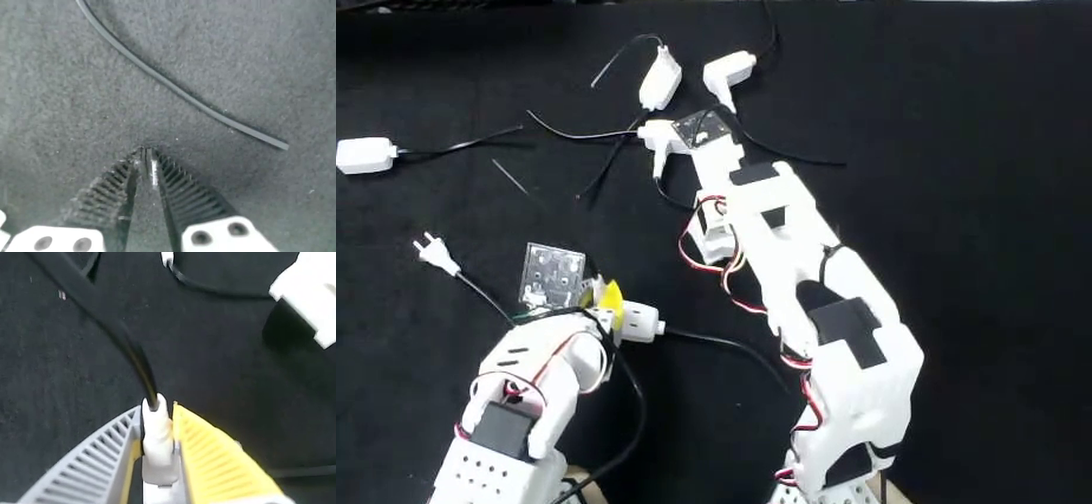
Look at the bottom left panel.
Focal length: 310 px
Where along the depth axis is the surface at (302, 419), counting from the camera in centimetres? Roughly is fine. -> Around 19 centimetres.
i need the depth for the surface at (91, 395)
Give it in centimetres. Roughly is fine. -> Looks like 19 centimetres.
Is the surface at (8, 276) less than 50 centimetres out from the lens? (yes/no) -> yes
